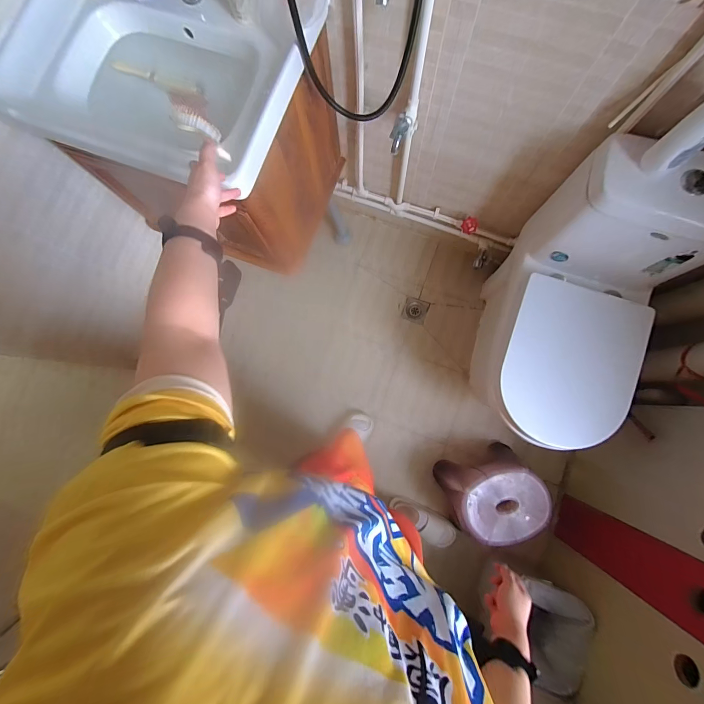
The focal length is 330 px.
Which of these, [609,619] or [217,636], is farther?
[609,619]

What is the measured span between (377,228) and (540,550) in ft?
4.447

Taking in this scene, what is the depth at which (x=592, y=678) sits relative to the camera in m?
0.827

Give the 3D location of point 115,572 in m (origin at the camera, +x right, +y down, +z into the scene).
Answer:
(-0.106, 0.099, 0.146)

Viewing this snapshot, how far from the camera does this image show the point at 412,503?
1.233 meters

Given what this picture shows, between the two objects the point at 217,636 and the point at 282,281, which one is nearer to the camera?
the point at 217,636

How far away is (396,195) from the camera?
1148 millimetres

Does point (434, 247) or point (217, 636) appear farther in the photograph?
point (434, 247)

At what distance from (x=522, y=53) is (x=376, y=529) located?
34.43 inches

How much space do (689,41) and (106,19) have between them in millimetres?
1111

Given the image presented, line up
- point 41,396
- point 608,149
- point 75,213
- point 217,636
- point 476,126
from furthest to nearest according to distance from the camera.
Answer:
1. point 41,396
2. point 75,213
3. point 476,126
4. point 608,149
5. point 217,636

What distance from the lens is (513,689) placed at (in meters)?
0.422

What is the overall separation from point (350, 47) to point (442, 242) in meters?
0.738

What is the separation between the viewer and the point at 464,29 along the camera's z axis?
62.8 cm

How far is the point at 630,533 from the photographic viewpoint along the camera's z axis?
34.38 inches

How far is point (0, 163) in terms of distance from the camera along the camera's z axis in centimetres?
72.6

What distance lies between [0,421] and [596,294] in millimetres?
2288

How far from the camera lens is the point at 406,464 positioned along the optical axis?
1283mm

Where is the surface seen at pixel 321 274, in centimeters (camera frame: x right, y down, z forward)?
(-12.7, -32.1, 134.5)

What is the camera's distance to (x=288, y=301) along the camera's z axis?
1.351 metres

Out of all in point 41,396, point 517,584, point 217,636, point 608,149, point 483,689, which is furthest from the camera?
point 41,396

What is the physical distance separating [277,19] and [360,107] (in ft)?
0.833

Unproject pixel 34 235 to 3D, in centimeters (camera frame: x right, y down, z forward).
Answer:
(-81.7, -30.1, 84.0)
